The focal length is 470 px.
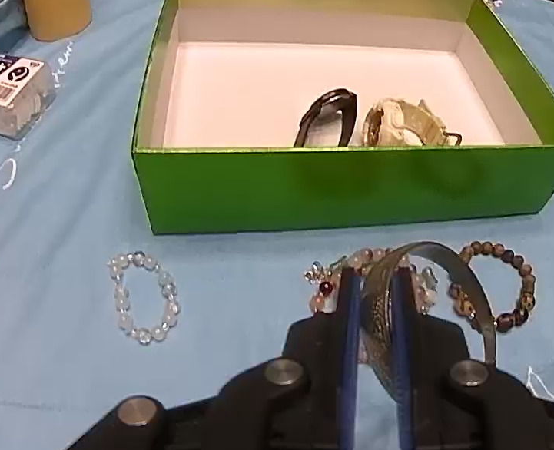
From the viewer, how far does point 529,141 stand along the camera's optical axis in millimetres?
316

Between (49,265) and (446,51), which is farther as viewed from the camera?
(446,51)

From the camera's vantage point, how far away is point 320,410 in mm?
78

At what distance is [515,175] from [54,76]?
372mm

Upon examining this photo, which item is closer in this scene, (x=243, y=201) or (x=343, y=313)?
(x=343, y=313)

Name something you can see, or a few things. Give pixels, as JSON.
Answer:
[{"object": "thin metal bangle", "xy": [457, 274]}]

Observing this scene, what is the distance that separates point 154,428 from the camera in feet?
0.242

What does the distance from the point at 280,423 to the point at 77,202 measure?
259mm

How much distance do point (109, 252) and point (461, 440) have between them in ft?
0.817

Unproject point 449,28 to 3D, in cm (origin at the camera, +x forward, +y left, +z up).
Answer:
(39.9, -16.0, 18.7)

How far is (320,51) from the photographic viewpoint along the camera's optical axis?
1.330 ft

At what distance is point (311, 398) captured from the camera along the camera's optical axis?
8.1 centimetres

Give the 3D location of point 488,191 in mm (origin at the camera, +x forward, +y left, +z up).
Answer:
(281, -135, 20)

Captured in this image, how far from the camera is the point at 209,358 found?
0.807ft

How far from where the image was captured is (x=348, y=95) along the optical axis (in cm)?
33.0

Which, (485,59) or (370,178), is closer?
(370,178)

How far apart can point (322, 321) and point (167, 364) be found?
0.546 feet

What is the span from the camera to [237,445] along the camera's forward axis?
68mm
